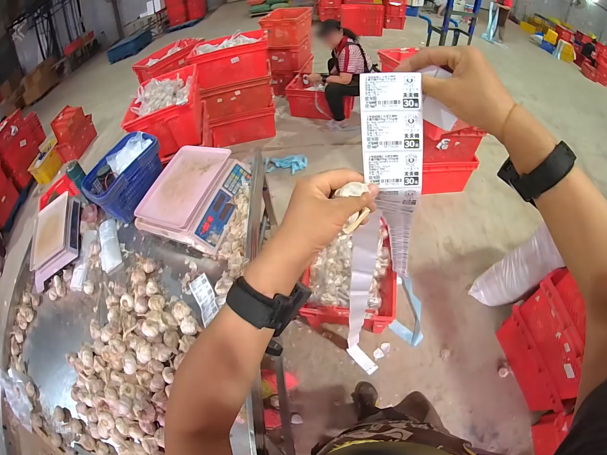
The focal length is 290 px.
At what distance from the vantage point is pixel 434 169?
1.747 m

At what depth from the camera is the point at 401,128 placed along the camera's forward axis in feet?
0.884

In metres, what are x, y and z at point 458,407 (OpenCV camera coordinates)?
(0.709, 0.900, 1.091)

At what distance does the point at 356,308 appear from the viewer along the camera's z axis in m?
0.983

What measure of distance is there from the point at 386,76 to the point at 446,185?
6.093 ft

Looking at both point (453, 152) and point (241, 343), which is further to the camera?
point (453, 152)

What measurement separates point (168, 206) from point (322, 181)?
2.286ft

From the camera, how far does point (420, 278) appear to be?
162.5 cm

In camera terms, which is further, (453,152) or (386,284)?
(453,152)

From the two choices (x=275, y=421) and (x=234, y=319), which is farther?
(x=275, y=421)

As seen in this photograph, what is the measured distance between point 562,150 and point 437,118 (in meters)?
0.139

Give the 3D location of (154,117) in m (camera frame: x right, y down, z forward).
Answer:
(-0.821, -0.566, 1.339)

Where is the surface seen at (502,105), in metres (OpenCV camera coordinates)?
(0.172, -0.111, 0.200)

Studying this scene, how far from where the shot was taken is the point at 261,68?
206.6 centimetres

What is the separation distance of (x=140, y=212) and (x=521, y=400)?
1.905 m

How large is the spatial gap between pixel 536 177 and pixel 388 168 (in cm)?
15.4

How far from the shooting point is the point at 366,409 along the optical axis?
1178mm

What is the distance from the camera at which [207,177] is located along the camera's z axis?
91.2 cm

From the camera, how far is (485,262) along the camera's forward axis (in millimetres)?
1670

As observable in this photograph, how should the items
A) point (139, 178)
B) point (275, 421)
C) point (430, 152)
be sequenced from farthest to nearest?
point (430, 152) → point (275, 421) → point (139, 178)

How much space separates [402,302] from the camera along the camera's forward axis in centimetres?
153.0

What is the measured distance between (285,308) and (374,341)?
4.210 feet

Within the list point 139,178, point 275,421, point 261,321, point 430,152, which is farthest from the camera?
point 430,152
